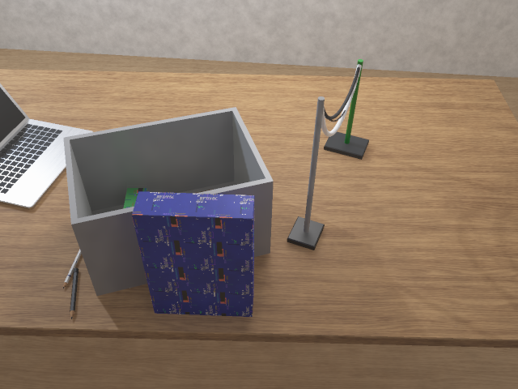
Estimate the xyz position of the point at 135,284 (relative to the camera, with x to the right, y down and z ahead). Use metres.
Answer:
(-0.259, 0.190, 1.089)

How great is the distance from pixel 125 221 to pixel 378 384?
130.1cm

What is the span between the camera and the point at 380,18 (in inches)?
124.83

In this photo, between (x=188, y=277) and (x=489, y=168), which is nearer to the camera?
(x=188, y=277)

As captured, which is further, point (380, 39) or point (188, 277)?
point (380, 39)

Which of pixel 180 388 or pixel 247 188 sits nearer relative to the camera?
pixel 247 188

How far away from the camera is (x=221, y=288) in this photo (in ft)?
3.211

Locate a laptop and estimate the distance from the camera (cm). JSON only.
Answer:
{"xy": [29, 154], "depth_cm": 137.5}

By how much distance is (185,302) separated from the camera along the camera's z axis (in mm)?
1015

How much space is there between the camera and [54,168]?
1.338 m

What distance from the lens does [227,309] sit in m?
1.026

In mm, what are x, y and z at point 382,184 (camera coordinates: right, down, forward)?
(316, -26, 1327)

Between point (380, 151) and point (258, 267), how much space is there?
1.709 ft

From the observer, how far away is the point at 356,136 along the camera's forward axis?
4.735 feet

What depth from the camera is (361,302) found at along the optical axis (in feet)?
3.514

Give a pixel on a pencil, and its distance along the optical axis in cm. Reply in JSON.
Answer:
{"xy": [74, 292], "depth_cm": 106.9}

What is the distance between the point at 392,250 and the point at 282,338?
336mm

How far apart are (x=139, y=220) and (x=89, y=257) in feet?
0.670

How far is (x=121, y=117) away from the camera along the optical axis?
1520mm
